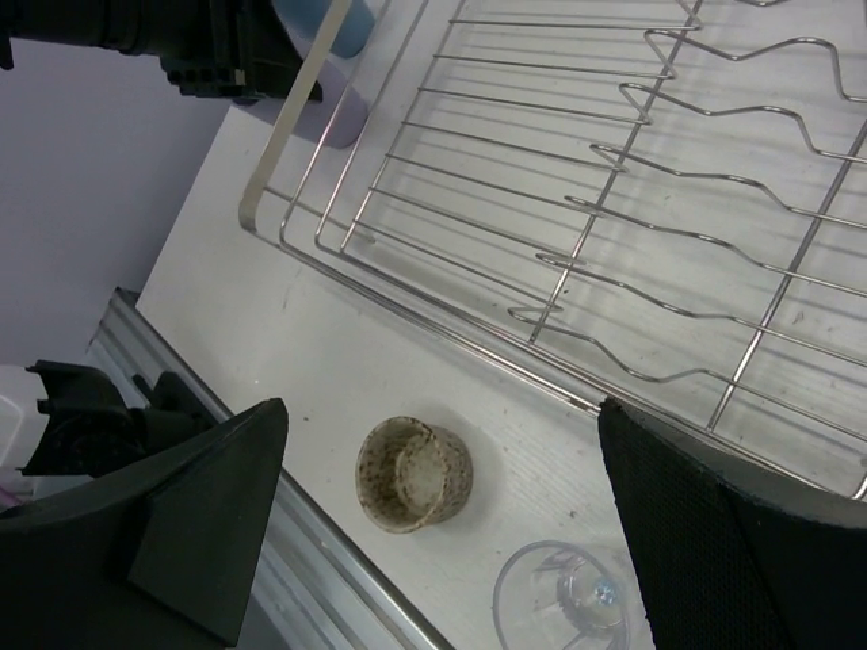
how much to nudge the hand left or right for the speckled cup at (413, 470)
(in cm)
Left 2.0 cm.
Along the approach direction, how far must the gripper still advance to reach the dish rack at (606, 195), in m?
0.205 m.
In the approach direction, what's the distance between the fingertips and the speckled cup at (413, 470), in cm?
8.3 cm.
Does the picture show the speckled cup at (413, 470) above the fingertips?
No.
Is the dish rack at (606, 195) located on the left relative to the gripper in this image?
No.
